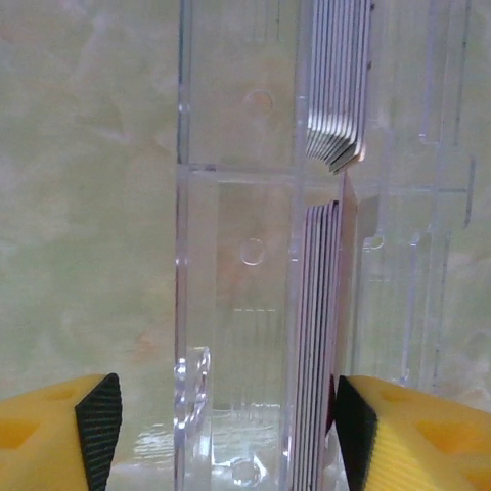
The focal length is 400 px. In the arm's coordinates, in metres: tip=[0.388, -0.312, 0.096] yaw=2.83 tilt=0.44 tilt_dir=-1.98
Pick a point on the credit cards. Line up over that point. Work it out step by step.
Credit cards: at (316, 308)
Spot straight below the gripper: (219, 302)
Error right in the image ≈ 0.016 m
Error up in the image ≈ 0.020 m
Image right, in the arm's axes = (cos(yaw), sin(yaw)) = (cos(2.83), sin(2.83)) = (-0.952, 0.307)
Image up, in the arm's axes = (-sin(yaw), cos(yaw)) = (-0.307, -0.952)
Move = error right × image right + error up × image up = 0.016 × (-0.952, 0.307) + 0.020 × (-0.307, -0.952) = (-0.021, -0.014) m
New position = tip + move = (0.388, -0.312) + (-0.021, -0.014) = (0.367, -0.326) m
Distance to move = √((-0.021)² + (-0.014)²) = 0.025 m
Lined up to begin with (within 0.02 m)? 0.025 ≥ 0.02, so no
